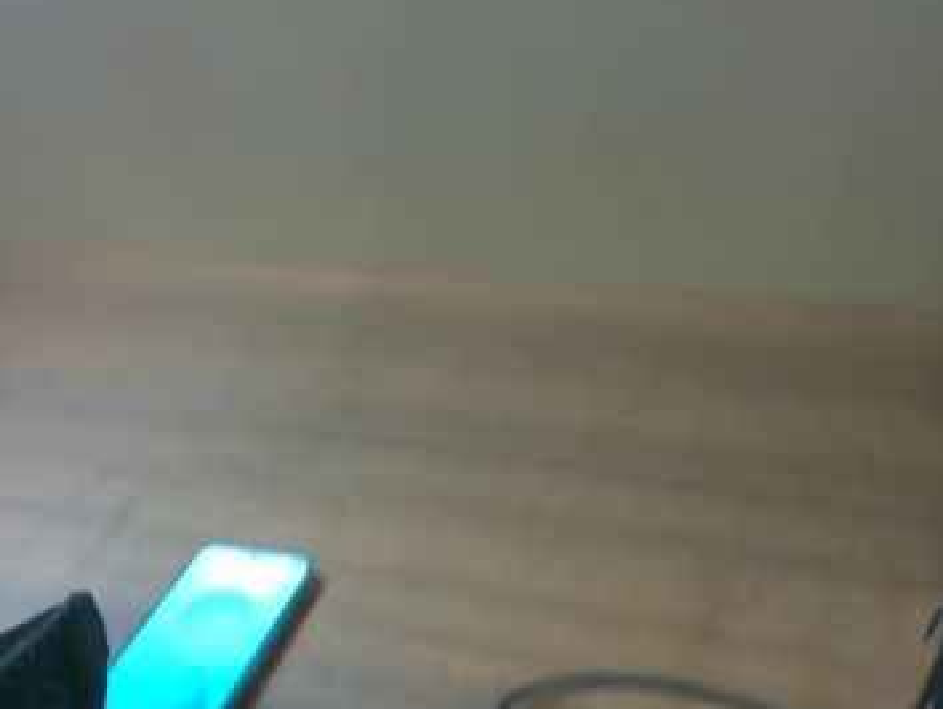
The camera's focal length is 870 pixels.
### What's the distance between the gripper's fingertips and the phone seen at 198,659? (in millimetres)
362 millimetres

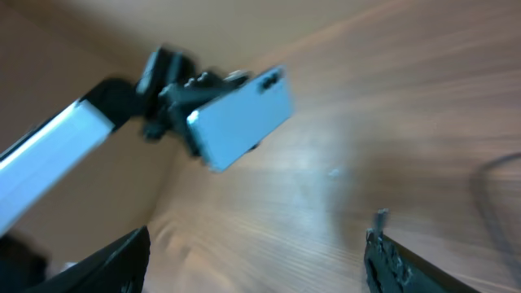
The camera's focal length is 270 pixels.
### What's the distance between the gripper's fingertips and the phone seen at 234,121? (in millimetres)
202 millimetres

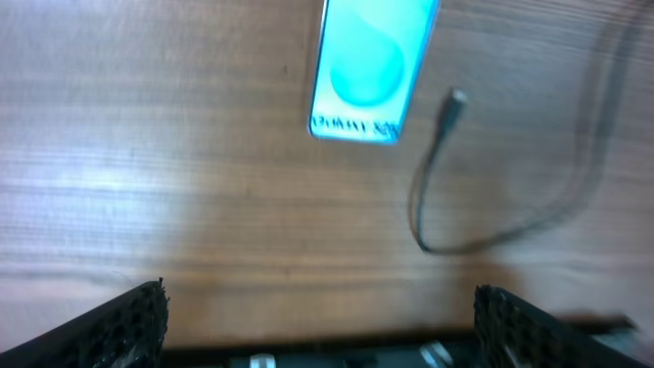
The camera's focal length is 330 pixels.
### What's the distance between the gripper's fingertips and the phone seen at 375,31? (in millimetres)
178 millimetres

